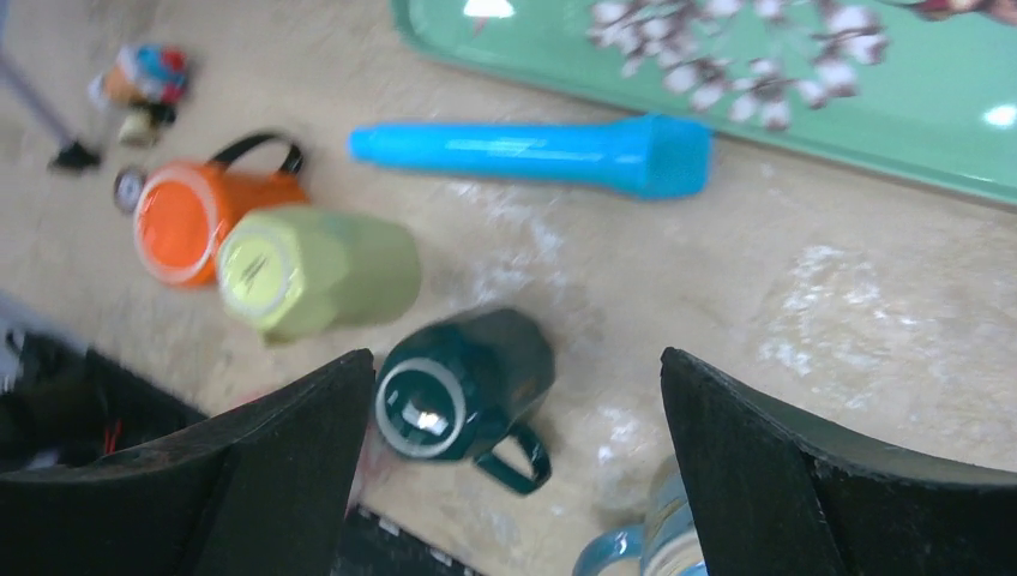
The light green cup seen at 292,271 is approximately 71 mm in width.
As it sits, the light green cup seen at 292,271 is 111 mm tall.
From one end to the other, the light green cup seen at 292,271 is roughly 126 mm.
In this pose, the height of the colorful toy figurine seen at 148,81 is 39 mm.
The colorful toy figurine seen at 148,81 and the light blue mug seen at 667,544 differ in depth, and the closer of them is the light blue mug.
